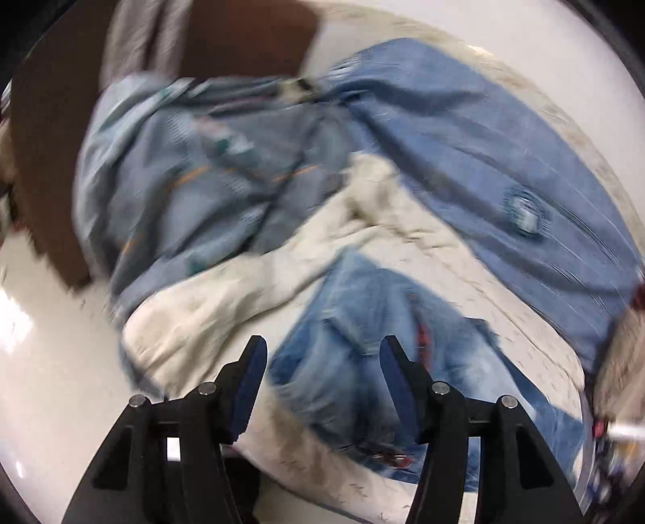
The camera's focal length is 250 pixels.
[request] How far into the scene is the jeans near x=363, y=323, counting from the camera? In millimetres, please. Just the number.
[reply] 214
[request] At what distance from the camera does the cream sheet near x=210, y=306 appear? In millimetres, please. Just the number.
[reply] 188
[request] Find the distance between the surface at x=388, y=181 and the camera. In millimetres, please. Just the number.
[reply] 389
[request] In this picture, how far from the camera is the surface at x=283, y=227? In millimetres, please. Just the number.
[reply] 303
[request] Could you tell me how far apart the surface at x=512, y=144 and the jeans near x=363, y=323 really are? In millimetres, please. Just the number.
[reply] 557
